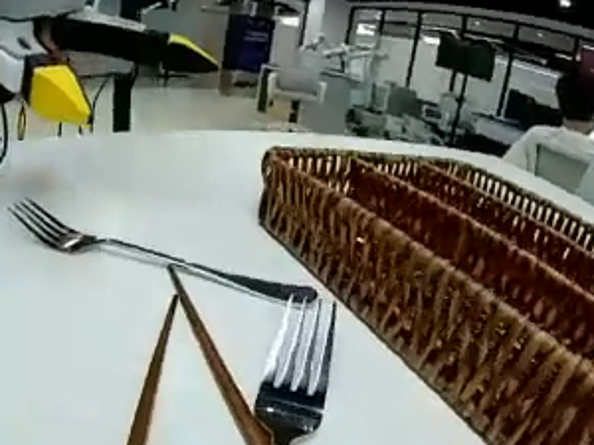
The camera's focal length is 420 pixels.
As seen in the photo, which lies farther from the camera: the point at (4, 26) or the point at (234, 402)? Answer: point at (4, 26)
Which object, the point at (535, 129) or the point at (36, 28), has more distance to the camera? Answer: point at (535, 129)
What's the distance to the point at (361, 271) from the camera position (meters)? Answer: 0.209
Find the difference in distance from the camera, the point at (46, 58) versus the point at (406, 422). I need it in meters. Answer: 0.050
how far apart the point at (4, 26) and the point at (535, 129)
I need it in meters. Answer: 1.838
